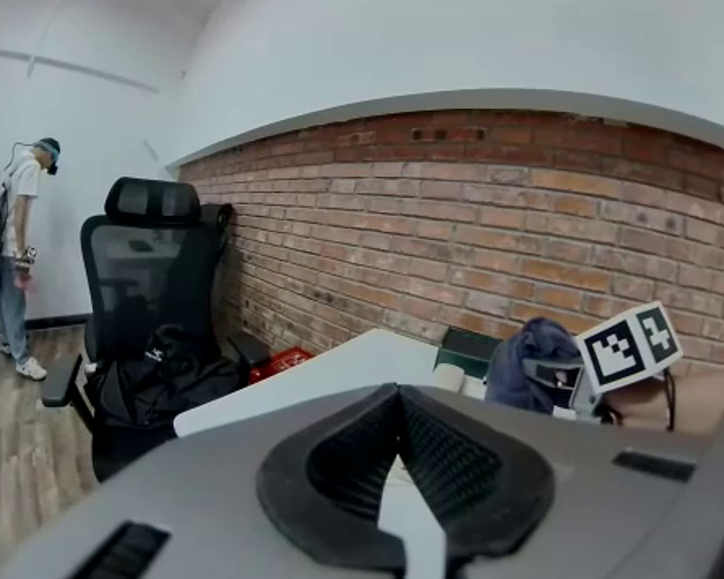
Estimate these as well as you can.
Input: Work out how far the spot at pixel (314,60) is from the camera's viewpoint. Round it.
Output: About 68cm.
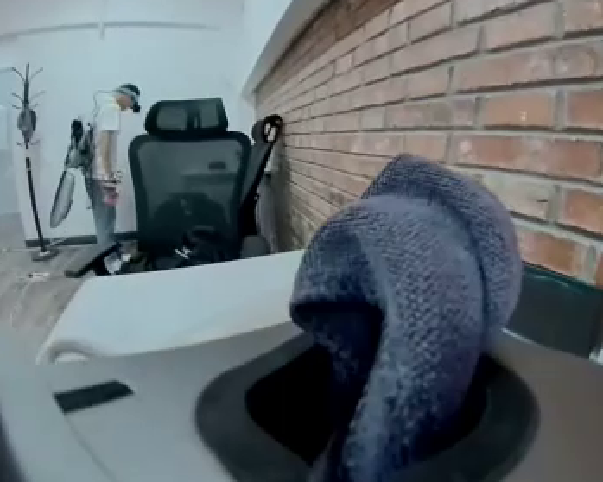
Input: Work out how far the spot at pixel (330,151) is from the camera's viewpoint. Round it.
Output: About 83cm.
